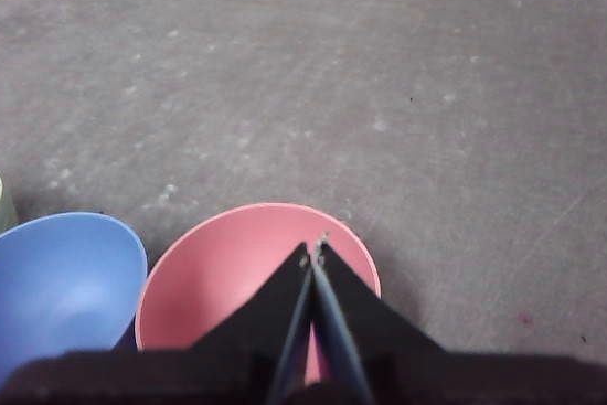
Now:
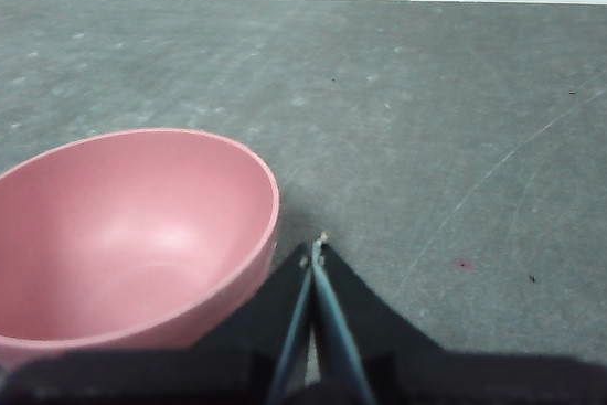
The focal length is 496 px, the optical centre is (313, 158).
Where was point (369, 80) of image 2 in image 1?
[446, 100]
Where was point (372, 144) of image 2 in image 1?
[448, 181]
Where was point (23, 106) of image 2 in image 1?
[141, 122]
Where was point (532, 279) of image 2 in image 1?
[583, 340]
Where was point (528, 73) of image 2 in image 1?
[603, 97]
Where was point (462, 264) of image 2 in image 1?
[526, 320]
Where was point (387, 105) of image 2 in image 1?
[464, 133]
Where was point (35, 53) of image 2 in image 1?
[139, 56]
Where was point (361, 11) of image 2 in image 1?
[438, 3]
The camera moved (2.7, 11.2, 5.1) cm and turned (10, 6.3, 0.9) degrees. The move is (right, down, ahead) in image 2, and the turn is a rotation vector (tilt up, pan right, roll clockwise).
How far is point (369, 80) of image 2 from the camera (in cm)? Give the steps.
Same point in image 1: (446, 100)
Lens distortion: small
With the camera's turn undone = (446, 100) rotated by (-10, -6.3, -0.9) degrees = (388, 186)
Parallax in y = 186 − 80 = 106 px
Pixels from centre = 186 − 158 = 28 px
Depth = (focal length × move down − pixels from centre × move ahead) / parallax = (496 × 11.2 − 28 × 5.1) / 106 = (5555.2 − 142.8) / 106 = 5412.4 / 106 = 51.1 cm
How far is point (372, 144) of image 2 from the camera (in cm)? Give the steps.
Same point in image 1: (448, 181)
Lens distortion: small
With the camera's turn undone = (448, 181) rotated by (-10, -6.3, -0.9) degrees = (394, 266)
Parallax in y = 266 − 144 = 122 px
Pixels from centre = 266 − 158 = 108 px
Depth = (focal length × move down − pixels from centre × move ahead) / parallax = (496 × 11.2 − 108 × 5.1) / 122 = (5555.2 − 550.8) / 122 = 5004.4 / 122 = 41.0 cm
